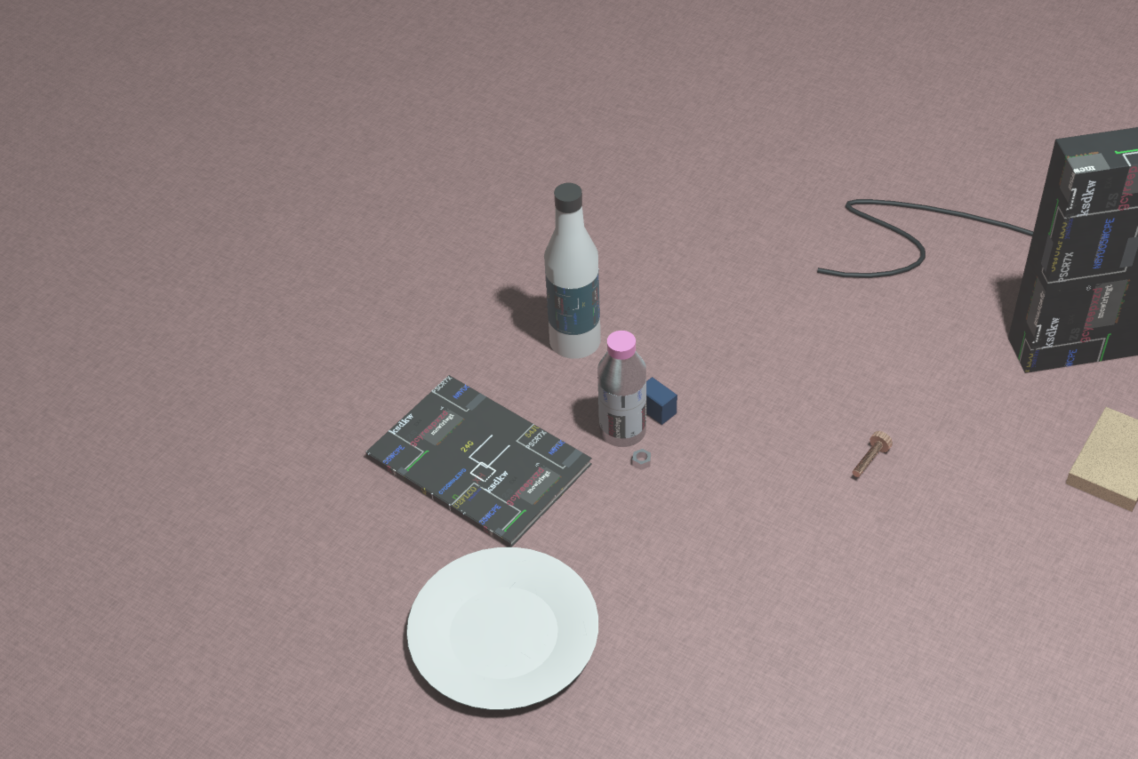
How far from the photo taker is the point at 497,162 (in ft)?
7.042

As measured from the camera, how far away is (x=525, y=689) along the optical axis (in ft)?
5.264

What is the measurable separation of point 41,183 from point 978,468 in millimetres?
1243

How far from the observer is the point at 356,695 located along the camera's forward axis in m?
1.620

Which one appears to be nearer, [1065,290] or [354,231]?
[1065,290]

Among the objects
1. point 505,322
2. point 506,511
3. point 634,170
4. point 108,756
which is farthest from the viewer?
point 634,170

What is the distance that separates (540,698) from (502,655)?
2.77 inches

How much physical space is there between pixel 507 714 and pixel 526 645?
0.077 m

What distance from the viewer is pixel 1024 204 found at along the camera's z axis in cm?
205.6

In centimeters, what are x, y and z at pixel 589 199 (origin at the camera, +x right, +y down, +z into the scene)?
(2.7, -22.9, 209.2)

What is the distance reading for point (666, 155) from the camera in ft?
7.029

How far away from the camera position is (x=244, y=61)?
2309 millimetres

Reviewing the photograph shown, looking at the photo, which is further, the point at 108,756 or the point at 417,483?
the point at 417,483

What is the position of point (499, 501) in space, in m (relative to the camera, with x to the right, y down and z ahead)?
(-0.075, 0.131, 1.760)

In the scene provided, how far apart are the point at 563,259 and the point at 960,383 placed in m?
0.474

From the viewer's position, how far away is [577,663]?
1.618m

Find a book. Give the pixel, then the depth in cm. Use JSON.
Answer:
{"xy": [479, 459], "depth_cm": 180.0}

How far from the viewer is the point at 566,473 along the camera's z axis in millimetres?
1783
